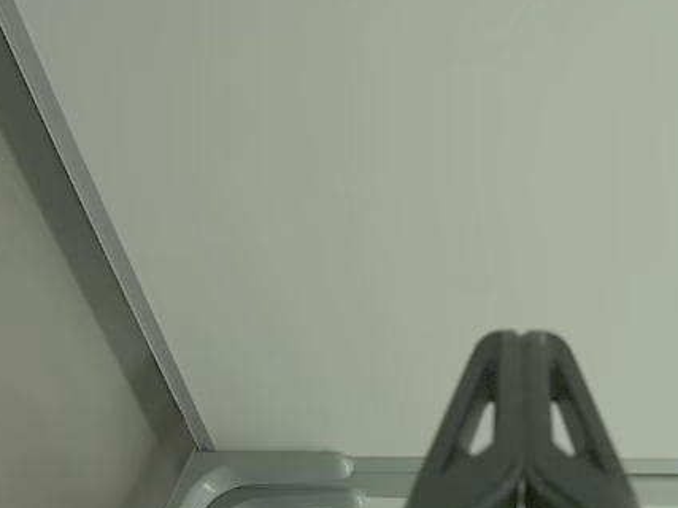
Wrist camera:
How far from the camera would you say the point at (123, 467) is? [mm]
916 mm.
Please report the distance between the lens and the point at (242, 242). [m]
0.757 m.
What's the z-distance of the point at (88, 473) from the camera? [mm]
856 mm.
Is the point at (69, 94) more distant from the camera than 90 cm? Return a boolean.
False
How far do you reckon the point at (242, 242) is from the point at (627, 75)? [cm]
37.3 cm.
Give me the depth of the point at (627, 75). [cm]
59.7 cm.
